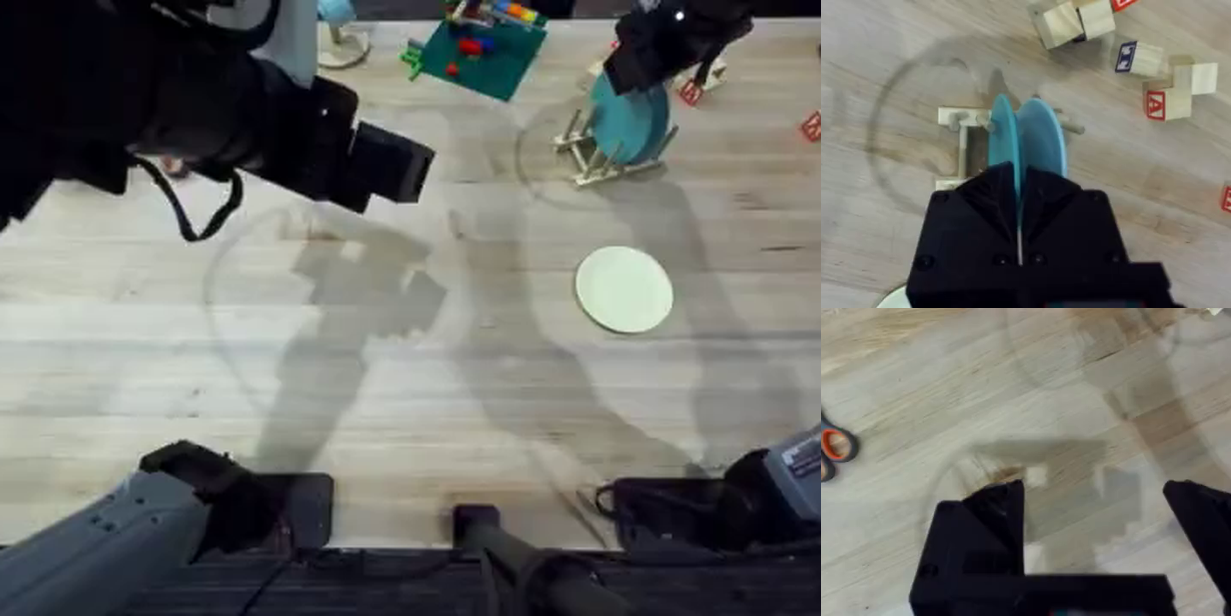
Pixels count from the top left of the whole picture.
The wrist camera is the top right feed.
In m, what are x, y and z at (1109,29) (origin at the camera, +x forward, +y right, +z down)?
(0.283, 0.076, -0.113)

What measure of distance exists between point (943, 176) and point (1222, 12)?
1.126 feet

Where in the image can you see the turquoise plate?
(1037, 136)

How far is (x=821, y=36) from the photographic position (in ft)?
0.83

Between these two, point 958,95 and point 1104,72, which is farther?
point 1104,72

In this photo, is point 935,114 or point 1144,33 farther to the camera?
point 1144,33

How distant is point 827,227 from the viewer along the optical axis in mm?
286

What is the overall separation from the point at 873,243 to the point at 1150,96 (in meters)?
0.32

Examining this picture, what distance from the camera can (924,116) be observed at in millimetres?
288

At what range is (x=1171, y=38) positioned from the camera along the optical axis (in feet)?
1.09

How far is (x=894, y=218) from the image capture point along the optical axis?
30.1cm

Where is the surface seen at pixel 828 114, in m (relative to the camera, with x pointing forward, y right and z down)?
(0.267, -0.173, -0.034)

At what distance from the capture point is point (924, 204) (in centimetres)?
30.5

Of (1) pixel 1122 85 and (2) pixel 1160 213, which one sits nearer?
(1) pixel 1122 85

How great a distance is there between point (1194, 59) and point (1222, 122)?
0.09m

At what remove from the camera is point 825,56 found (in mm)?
257

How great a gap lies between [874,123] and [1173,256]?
37.7 cm

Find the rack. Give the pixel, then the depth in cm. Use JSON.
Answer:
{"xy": [963, 155], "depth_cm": 29.3}

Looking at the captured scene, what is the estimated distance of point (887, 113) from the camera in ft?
0.91
